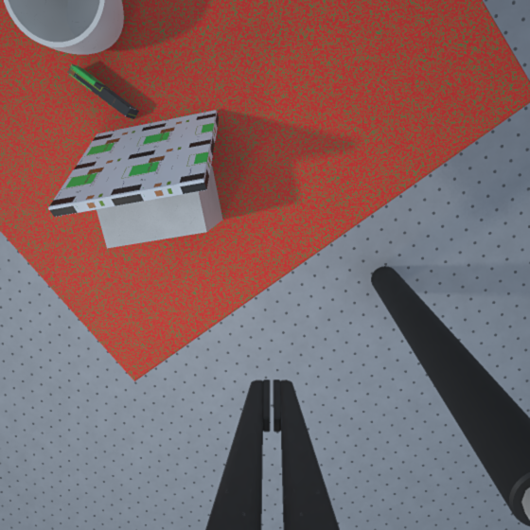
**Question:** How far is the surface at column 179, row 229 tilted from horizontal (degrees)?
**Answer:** 0

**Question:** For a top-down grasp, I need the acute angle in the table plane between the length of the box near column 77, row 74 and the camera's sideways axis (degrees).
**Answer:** 37

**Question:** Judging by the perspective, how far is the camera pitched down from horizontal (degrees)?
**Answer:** 75

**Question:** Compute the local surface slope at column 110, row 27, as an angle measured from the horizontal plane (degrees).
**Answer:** 83

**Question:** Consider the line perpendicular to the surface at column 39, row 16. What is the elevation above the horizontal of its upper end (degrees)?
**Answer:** 11

